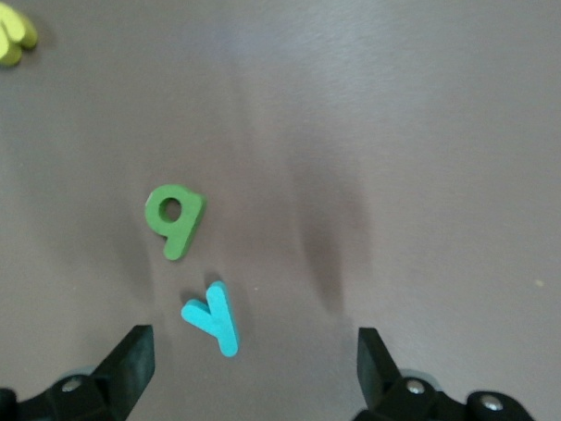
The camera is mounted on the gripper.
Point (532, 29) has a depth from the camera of 15.4 cm.
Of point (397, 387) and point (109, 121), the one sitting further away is point (109, 121).
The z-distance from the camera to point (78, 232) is 17.3 cm.
